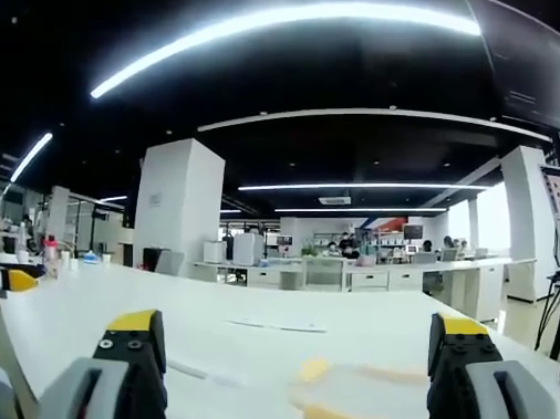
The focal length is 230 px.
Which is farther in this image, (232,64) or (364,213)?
(364,213)

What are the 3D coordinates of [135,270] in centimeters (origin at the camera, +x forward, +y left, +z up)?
(146.2, 108.3, -44.0)

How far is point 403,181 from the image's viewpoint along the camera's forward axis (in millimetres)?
4934

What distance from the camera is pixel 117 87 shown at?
217.5 centimetres

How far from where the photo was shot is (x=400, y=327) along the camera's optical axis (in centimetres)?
52.4

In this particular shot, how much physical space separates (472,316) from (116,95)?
5373 mm

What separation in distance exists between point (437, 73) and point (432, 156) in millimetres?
2149

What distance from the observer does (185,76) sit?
225.1 cm

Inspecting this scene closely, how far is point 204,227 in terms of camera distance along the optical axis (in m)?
3.534

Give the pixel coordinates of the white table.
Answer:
[96,333]

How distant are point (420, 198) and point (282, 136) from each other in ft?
13.626

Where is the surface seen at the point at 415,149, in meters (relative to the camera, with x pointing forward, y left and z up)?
(3.518, -2.353, 1.071)

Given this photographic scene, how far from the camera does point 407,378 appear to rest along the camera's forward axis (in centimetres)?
26.0

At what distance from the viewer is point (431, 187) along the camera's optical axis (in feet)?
16.206

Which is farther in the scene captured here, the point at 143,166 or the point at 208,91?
the point at 143,166

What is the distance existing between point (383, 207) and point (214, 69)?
4.915m

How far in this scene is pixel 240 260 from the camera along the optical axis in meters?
2.798

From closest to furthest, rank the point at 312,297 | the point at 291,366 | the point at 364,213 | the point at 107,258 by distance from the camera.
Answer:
the point at 291,366, the point at 312,297, the point at 107,258, the point at 364,213
